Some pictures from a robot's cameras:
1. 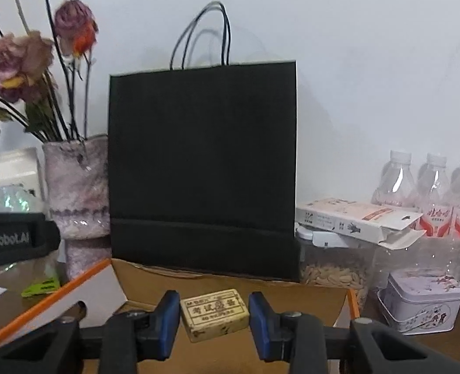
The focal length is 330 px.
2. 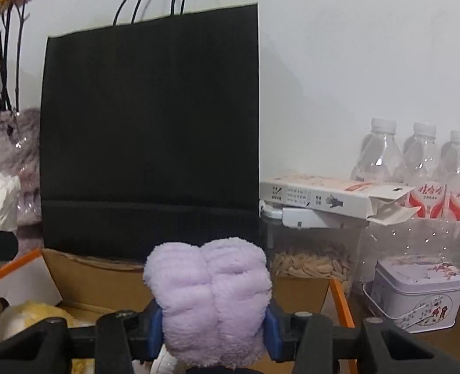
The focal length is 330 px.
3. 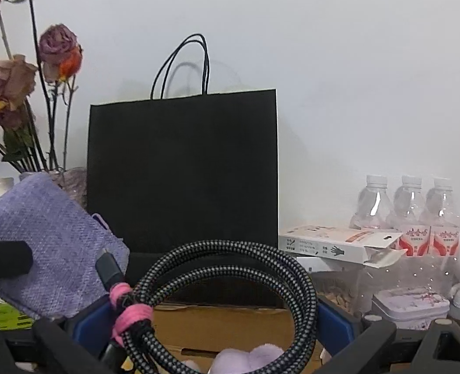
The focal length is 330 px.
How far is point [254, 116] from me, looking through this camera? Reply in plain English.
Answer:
The depth of point [254, 116] is 0.369 m.
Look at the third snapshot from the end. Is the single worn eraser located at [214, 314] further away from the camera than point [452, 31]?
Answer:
No.
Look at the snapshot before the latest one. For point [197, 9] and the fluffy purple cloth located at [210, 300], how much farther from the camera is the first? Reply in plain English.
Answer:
Along the optical axis, point [197, 9] is offset behind the fluffy purple cloth located at [210, 300] by 0.278 m.
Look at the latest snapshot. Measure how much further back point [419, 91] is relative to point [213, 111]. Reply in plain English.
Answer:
From the camera, point [419, 91] is more distant than point [213, 111] by 0.077 m.
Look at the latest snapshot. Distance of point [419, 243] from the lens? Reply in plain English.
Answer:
The picture puts point [419, 243] at a depth of 0.424 m.
